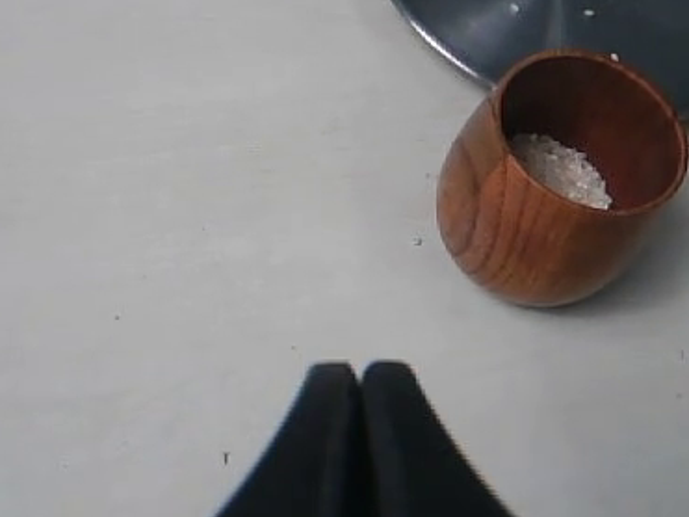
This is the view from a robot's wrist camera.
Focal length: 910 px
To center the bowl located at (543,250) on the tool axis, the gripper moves 62 millimeters right and 51 millimeters down.
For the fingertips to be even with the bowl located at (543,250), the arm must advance 171 millimeters.
